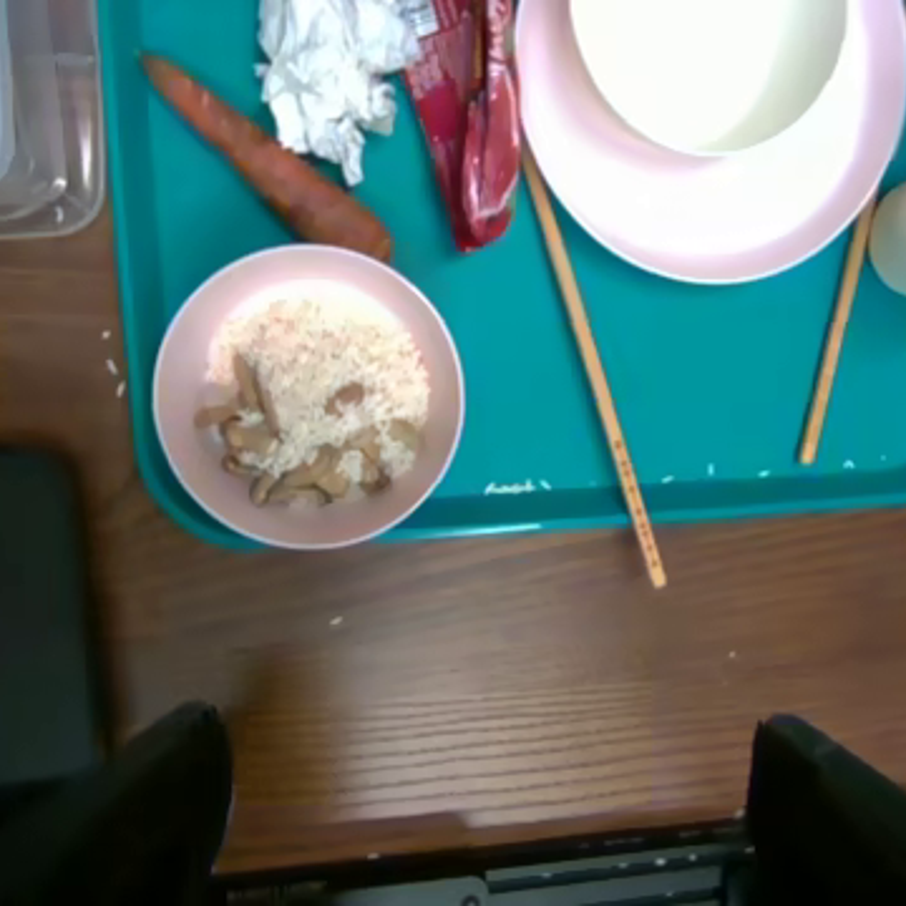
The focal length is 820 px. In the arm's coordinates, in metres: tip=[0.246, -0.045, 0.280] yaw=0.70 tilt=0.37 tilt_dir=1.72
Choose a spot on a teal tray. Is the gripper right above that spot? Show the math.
Teal tray: pixel (743, 479)
Going straight down, the gripper lands at: (369, 448)
Gap right in the image ~ 0.187 m
Gap up in the image ~ -0.022 m
Image right, in the arm's axes = (cos(yaw), sin(yaw)) = (cos(0.70), sin(0.70)) = (0.765, 0.644)
Image up, in the arm's axes = (-sin(yaw), cos(yaw)) = (-0.644, 0.765)
Move = gap right * image right + gap up * image up = 0.187 * (0.765, 0.644) + (-0.022) * (-0.644, 0.765) = (0.157, 0.104) m
New position = tip + move = (0.246, -0.045) + (0.157, 0.104) = (0.403, 0.059) m
Length of the move = sqrt(0.157**2 + 0.104**2) = 0.188 m
Lined up (within 0.02 m)? 0.188 >= 0.02, so no
